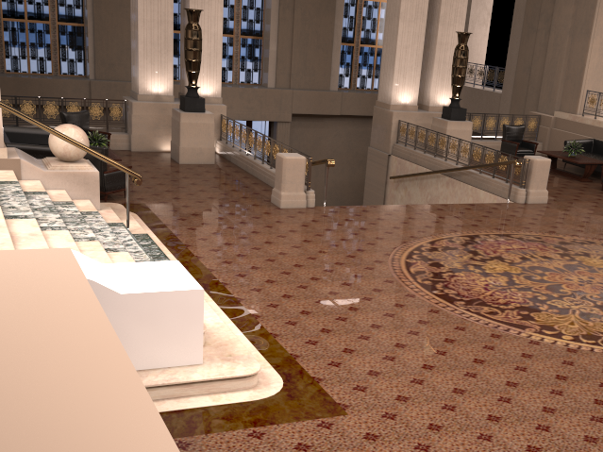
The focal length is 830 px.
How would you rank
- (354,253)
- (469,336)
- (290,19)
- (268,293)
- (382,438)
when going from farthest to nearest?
(290,19) > (354,253) > (268,293) > (469,336) > (382,438)

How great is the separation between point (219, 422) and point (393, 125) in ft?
46.4

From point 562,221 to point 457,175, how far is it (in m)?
3.45

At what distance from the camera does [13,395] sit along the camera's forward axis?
4.41m

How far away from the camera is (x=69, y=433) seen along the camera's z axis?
159 inches

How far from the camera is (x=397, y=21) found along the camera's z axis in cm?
1941

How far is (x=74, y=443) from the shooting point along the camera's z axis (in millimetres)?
3960

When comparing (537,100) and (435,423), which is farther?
(537,100)

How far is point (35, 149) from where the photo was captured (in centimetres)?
1338

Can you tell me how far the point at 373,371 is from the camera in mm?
7409

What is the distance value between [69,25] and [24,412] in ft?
69.3

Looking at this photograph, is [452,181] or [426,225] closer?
[426,225]

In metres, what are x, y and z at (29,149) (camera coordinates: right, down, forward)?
(-4.16, -1.13, 13.35)

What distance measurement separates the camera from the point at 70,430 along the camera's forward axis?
408 centimetres

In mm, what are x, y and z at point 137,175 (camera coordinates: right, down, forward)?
(-2032, -597, 10683)

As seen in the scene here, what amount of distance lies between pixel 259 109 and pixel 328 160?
39.8ft

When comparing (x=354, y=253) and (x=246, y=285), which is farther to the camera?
(x=354, y=253)

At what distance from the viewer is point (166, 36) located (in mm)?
17522

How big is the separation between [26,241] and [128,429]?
4.07 metres

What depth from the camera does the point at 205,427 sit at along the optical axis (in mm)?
6177

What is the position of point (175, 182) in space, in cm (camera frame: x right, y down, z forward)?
(-216, -72, 1483)

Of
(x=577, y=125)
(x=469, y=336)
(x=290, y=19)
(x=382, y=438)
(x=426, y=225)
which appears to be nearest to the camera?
(x=382, y=438)

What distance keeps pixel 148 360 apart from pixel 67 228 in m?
2.49
